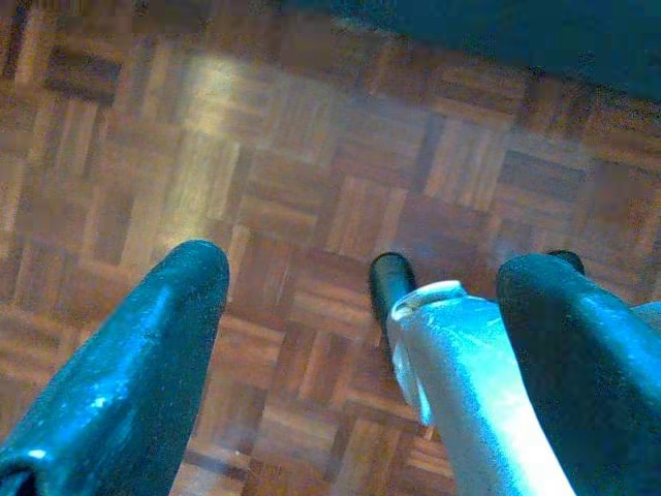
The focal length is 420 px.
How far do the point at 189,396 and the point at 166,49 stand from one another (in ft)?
2.32

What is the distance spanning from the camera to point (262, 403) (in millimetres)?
694

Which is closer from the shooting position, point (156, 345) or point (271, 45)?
point (156, 345)

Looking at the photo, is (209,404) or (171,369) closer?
(171,369)

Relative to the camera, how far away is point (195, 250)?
0.303 feet

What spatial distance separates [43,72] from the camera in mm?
672

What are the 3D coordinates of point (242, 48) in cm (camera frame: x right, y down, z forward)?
(-14.1, -30.6, 64.4)

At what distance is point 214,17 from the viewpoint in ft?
2.11

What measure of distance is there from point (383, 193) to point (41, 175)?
0.56m

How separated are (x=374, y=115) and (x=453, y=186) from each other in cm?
16.4

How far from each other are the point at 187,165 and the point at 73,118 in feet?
0.66

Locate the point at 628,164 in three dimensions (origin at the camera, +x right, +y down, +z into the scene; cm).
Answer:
(44.4, -12.4, 63.0)

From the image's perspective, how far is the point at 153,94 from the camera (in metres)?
0.66

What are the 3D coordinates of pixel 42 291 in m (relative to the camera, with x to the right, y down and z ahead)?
(-0.488, 0.075, 0.703)

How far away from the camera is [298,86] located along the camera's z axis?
0.65 meters

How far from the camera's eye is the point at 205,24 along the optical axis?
645mm

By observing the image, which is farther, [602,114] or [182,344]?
[602,114]

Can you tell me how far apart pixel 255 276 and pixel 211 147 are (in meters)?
0.21

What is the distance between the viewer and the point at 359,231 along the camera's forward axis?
0.66 metres

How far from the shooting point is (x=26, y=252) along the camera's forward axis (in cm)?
69.9

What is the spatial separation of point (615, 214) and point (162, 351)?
73.7cm
